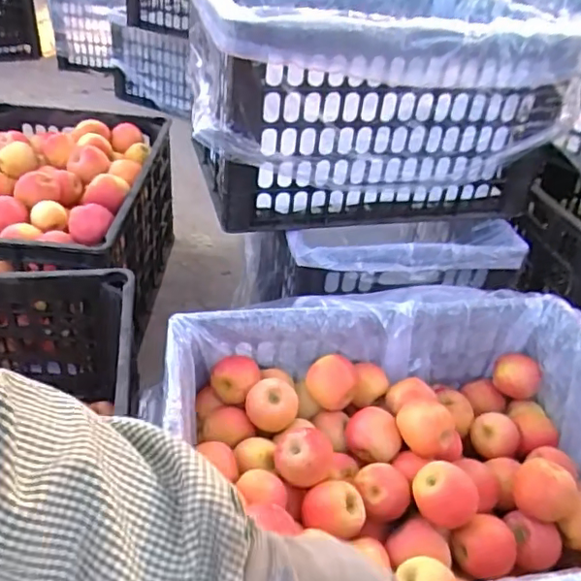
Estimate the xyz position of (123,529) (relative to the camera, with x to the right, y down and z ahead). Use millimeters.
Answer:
(-76, 108, 261)

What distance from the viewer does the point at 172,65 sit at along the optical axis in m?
1.770

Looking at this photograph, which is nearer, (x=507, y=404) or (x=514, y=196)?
(x=507, y=404)

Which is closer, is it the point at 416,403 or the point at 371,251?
the point at 416,403

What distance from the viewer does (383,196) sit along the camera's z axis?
2.675ft

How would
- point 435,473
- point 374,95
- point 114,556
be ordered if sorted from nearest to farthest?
point 114,556 < point 435,473 < point 374,95

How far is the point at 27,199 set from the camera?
83.0 cm

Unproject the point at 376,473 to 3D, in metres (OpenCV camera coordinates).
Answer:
(0.085, 0.180, 0.567)

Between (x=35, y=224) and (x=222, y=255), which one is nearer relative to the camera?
(x=35, y=224)

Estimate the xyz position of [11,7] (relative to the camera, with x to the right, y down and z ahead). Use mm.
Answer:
(-1017, -1031, 2038)

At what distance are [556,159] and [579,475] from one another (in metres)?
0.572

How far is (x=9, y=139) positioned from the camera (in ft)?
3.249

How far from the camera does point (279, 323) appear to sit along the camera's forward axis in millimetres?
656

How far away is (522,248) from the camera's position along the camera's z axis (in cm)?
83.6

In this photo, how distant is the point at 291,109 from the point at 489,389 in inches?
17.51

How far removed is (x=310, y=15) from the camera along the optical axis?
2.066 feet

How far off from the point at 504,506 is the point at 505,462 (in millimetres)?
48

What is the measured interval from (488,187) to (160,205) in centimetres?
60.3

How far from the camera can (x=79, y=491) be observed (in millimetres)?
257

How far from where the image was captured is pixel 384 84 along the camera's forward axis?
2.320 feet

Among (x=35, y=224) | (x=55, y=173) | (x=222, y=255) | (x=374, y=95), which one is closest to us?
(x=374, y=95)

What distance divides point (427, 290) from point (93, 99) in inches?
67.15

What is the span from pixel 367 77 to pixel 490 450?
46.4 cm
